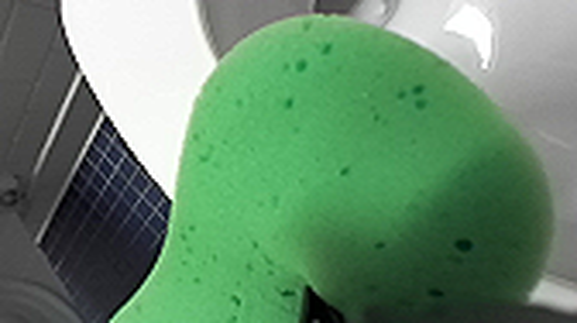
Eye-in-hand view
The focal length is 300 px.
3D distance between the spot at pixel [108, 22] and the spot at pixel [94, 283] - 1012 mm.
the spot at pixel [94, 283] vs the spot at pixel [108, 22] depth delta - 760 mm.
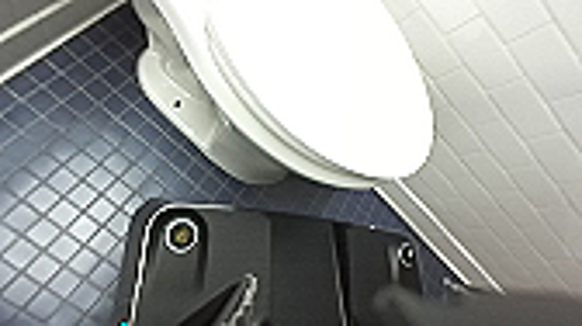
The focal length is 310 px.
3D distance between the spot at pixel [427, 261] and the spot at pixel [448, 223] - 197 mm.
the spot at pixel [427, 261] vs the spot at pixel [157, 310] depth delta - 723 mm.
